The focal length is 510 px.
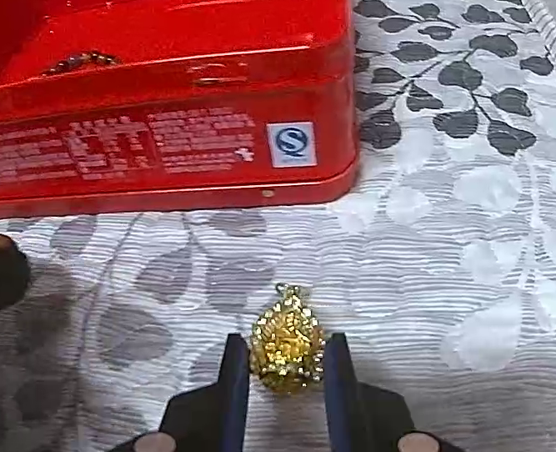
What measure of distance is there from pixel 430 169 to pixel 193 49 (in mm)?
166

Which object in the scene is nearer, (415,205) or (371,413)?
(371,413)

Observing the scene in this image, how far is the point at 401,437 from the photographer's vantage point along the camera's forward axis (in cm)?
7.9

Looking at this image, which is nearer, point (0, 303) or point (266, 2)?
point (0, 303)

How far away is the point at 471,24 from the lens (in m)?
0.274

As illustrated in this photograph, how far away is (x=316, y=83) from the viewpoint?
15.6cm

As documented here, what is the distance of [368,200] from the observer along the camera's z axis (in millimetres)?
195

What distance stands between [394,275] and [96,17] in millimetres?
308

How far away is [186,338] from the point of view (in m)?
0.165

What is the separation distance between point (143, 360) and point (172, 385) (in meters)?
0.014

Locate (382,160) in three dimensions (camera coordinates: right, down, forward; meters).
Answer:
(0.043, -0.027, 0.208)

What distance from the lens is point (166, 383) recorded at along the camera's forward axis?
0.510ft

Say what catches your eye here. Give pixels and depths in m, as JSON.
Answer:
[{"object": "gold pendant", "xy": [287, 341], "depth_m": 0.123}, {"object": "grey leaf-patterned cloth", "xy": [493, 198], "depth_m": 0.187}]

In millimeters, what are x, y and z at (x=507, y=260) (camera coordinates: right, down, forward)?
(80, 12, 167)

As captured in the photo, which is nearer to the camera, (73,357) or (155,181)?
(73,357)

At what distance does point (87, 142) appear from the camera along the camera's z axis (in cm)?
17.8

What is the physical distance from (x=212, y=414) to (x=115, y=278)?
0.112m

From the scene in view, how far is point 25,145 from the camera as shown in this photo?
18.0cm
